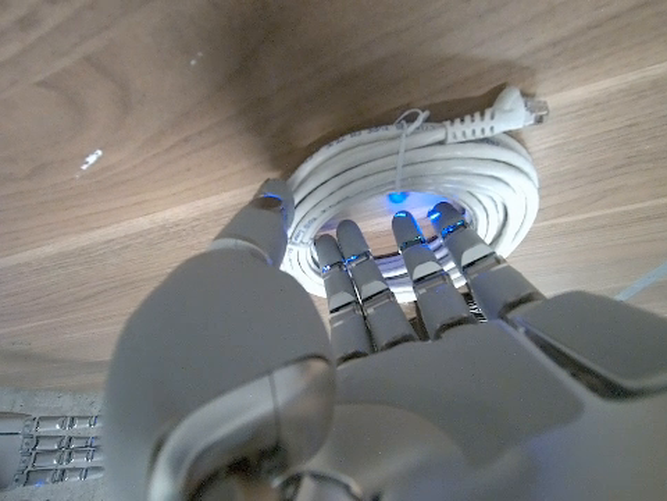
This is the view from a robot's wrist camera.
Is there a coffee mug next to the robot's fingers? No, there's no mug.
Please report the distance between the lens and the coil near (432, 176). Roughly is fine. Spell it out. one hundred forty millimetres
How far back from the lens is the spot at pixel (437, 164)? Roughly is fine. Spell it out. one hundred thirty-seven millimetres
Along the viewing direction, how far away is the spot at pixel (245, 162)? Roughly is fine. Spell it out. one hundred fifty-six millimetres
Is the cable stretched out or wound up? The cable is wound up into a bundle and held with a tie.
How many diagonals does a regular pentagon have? A regular pentagon has five diagonals.
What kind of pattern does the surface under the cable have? It has a brown wood-grain pattern with streaks running along it.
